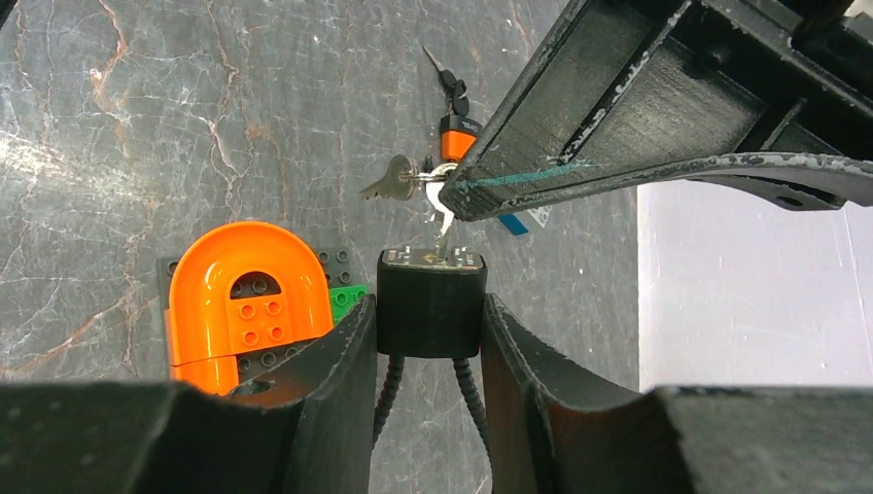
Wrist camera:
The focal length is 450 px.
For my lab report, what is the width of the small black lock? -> 32 mm.
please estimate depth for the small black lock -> 132 mm.
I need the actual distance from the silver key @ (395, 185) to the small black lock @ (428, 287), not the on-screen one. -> 34 mm.
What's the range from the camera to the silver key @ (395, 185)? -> 141 mm.
